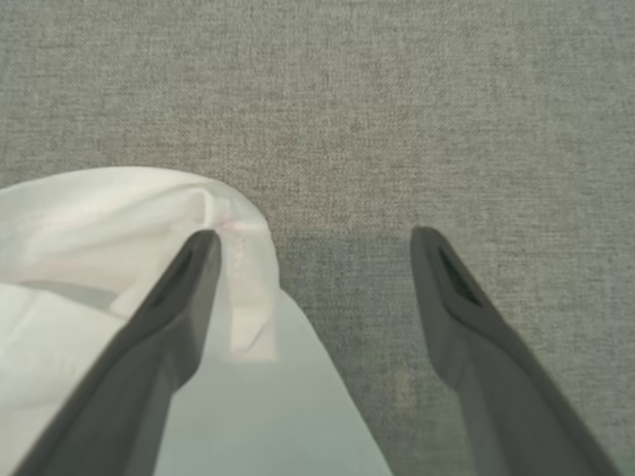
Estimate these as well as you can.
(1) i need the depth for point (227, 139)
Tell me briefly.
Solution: Looks like 13.5 cm.
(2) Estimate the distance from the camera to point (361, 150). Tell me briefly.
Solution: Maybe 13.7 cm.
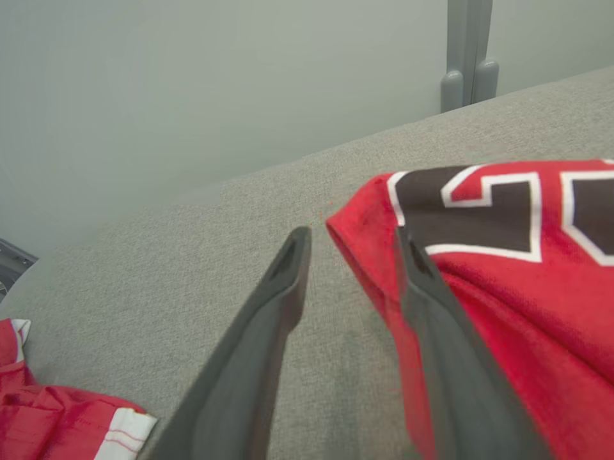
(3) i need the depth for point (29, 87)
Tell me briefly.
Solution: Looks like 47.3 cm.
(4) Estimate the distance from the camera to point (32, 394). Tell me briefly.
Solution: Maybe 20.3 cm.
